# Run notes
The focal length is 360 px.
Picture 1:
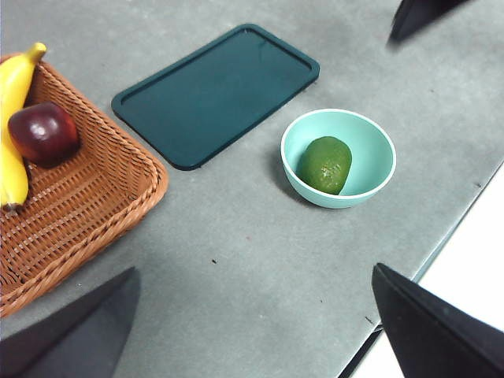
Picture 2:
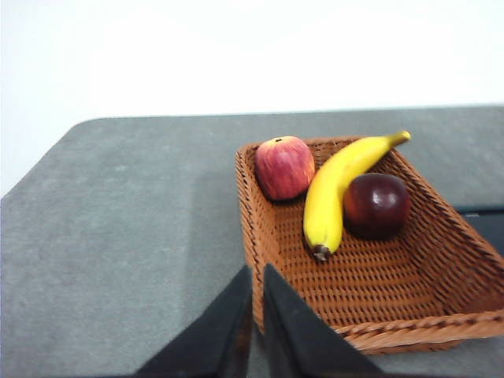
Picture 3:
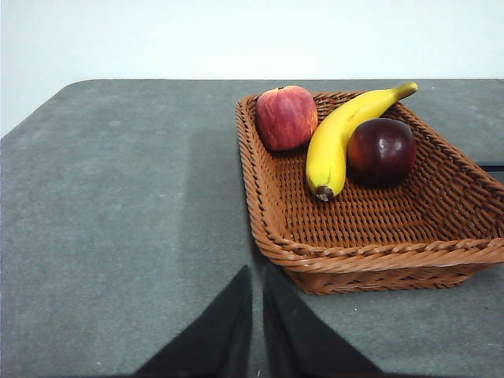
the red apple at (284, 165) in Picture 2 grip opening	67 millimetres
